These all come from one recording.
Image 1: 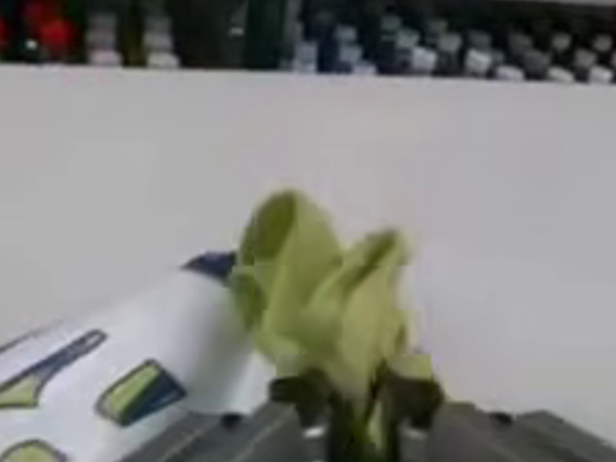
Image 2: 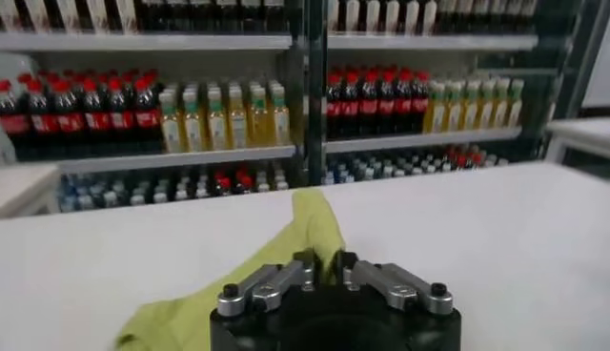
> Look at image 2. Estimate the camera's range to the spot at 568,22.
The distance from the camera to the spot at 568,22 is 1.106 m.
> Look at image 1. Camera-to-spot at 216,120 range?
From where the picture was taken, the spot at 216,120 is about 0.531 m away.
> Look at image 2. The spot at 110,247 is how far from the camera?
The spot at 110,247 has a depth from the camera of 0.444 m.
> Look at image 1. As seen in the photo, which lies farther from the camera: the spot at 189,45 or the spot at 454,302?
Of the spot at 189,45 and the spot at 454,302, the more remote from the camera is the spot at 189,45.
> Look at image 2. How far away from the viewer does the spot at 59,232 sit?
The spot at 59,232 lies at roughly 0.479 m from the camera.
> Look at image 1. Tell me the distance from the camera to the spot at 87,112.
Measured from the camera, the spot at 87,112 is 0.515 m away.
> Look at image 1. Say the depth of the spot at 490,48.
From the lens, the spot at 490,48 is about 1.322 m away.
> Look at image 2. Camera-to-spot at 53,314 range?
The distance from the camera to the spot at 53,314 is 0.336 m.
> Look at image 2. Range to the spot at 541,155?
Measured from the camera, the spot at 541,155 is 1.257 m away.
